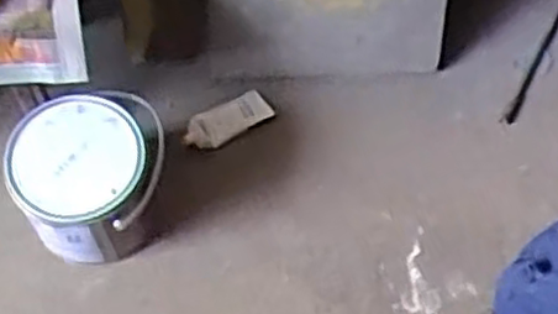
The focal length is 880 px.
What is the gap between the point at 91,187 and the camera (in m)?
0.964

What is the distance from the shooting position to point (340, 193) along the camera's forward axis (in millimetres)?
1169

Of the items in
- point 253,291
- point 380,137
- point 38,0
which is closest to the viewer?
point 38,0

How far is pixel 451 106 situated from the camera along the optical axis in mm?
1221

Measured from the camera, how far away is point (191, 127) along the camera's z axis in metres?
1.141

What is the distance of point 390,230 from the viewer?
1.149 metres

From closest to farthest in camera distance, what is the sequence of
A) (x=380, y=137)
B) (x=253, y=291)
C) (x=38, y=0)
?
(x=38, y=0) → (x=253, y=291) → (x=380, y=137)

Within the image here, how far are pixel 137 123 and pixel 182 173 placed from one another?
19.9 centimetres

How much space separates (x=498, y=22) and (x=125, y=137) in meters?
0.571

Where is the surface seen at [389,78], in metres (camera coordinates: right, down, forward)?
(0.150, -0.106, 1.182)

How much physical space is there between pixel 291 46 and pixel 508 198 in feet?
1.138

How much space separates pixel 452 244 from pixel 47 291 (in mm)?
506

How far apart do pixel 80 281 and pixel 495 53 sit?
643mm

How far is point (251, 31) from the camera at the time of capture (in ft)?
3.620

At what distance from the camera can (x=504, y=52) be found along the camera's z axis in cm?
123.5

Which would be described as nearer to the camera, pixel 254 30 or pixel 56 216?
pixel 56 216

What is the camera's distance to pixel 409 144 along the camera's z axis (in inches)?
47.66

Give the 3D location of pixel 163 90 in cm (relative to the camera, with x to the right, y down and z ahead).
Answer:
(-15.2, -8.7, 115.8)

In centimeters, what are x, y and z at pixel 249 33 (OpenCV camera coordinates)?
(-3.7, -15.6, 110.9)

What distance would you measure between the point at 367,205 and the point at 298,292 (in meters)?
0.155

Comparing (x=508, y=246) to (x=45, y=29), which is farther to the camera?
(x=508, y=246)

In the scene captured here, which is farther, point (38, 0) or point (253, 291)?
point (253, 291)

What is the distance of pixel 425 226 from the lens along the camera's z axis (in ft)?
3.746
